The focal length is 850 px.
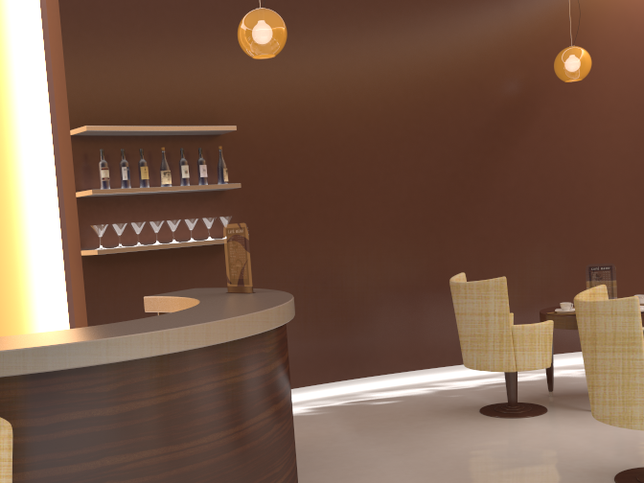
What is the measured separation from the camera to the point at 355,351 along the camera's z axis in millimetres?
7378

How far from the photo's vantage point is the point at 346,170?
736 cm

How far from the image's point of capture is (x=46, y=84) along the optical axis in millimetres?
6753

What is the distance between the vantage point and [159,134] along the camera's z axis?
21.2 feet

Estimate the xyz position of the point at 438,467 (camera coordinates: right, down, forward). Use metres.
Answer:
(0.68, 1.33, 5.00)

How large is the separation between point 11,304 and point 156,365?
3448 millimetres

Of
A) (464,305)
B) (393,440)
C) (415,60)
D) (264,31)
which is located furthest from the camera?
(415,60)

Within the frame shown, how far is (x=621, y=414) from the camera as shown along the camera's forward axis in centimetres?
431

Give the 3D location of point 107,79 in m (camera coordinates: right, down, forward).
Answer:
(-1.59, -1.20, 6.25)

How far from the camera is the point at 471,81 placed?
7.75 meters

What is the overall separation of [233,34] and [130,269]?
2.10 metres

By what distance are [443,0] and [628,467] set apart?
447 centimetres

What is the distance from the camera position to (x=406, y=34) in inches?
298

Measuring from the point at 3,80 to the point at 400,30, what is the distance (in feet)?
11.1

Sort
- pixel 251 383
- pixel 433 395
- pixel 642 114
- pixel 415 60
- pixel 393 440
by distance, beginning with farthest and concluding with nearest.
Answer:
pixel 642 114 → pixel 415 60 → pixel 433 395 → pixel 393 440 → pixel 251 383

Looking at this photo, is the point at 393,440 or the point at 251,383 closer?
the point at 251,383

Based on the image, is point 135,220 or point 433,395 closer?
point 135,220

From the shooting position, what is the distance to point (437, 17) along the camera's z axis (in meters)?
7.66

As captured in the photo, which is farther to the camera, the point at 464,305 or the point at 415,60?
the point at 415,60

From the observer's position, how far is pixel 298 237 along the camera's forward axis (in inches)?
282

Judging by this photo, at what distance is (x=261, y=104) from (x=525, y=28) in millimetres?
2603

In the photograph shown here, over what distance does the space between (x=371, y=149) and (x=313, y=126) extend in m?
0.57

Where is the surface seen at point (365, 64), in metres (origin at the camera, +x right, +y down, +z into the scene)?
(0.37, -1.52, 7.44)
